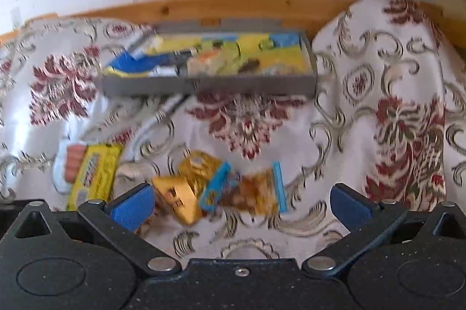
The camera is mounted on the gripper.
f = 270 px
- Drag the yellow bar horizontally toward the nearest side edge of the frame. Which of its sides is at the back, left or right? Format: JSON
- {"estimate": "right"}
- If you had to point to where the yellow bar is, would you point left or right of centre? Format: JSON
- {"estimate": "left"}
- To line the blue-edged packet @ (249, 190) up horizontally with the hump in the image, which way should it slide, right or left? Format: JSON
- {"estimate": "right"}
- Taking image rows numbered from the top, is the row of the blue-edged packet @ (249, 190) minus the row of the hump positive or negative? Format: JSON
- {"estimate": "positive"}
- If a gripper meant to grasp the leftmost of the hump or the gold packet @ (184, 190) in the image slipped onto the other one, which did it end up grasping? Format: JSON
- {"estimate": "the hump"}
